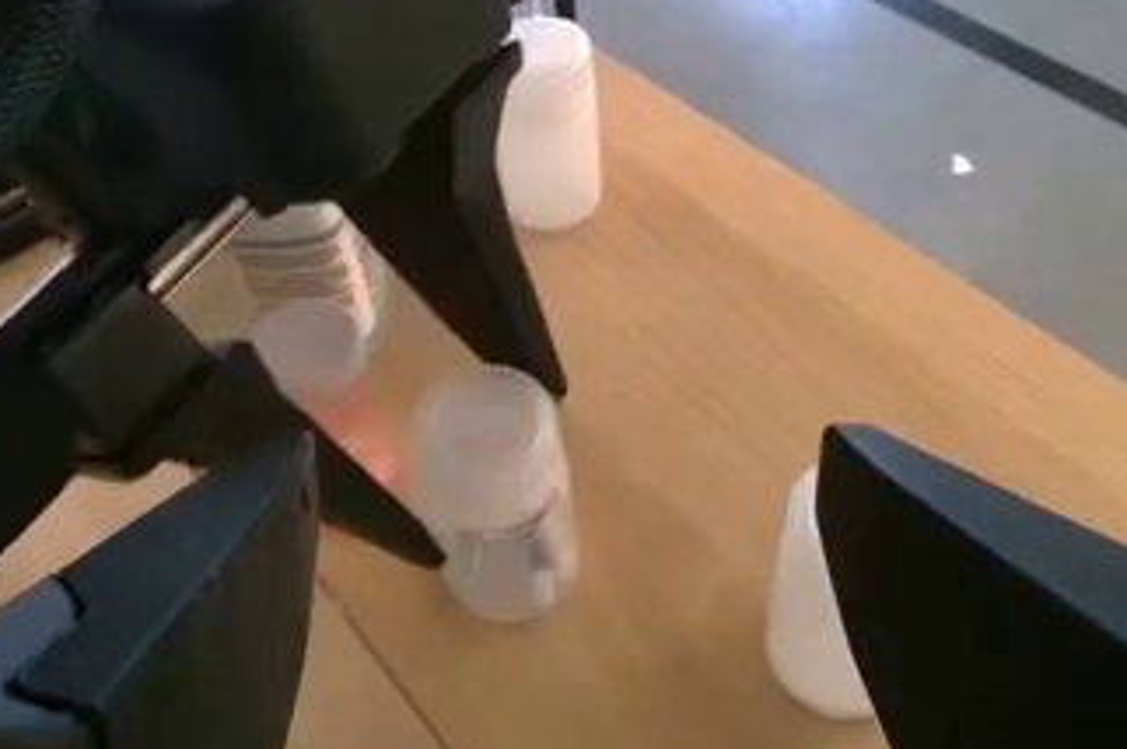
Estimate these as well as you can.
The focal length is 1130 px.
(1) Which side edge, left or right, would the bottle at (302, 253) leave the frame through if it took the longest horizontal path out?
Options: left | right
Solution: right
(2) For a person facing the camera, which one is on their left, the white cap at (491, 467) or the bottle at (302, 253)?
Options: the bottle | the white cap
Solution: the white cap
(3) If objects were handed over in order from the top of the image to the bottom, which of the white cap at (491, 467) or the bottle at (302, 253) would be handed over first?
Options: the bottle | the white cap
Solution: the bottle
